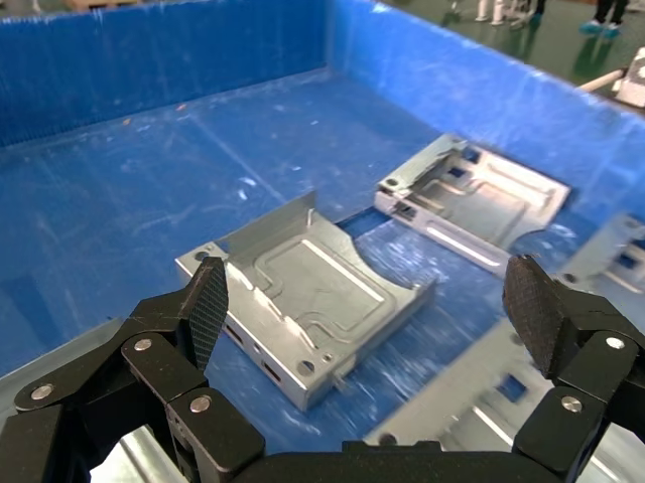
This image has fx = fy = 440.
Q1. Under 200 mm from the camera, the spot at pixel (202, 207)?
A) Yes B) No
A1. B

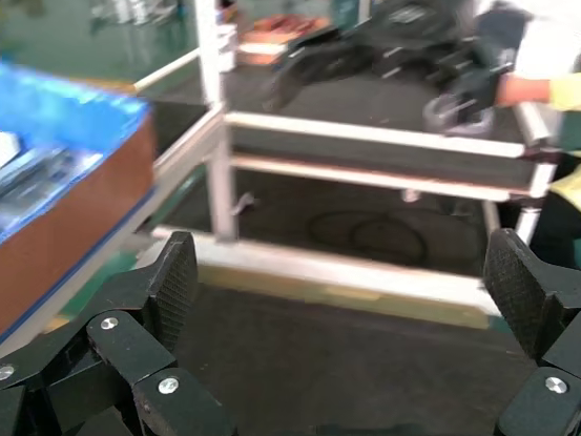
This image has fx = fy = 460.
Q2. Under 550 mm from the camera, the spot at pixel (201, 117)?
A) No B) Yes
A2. A

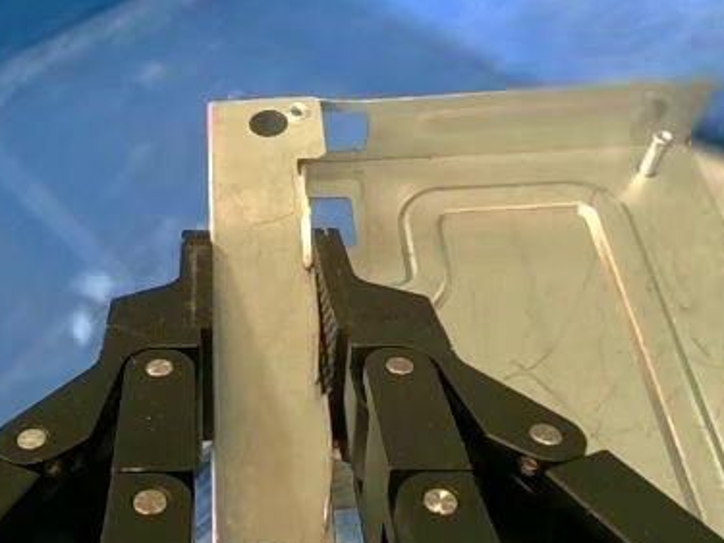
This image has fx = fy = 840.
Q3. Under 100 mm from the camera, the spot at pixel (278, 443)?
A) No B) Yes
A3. A

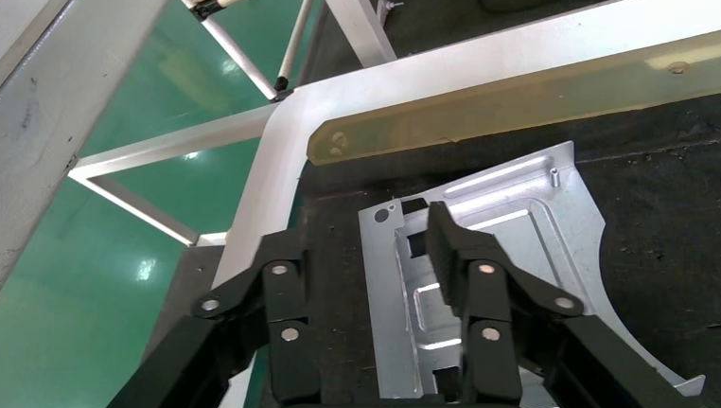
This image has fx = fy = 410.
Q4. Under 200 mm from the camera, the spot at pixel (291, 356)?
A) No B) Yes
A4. B

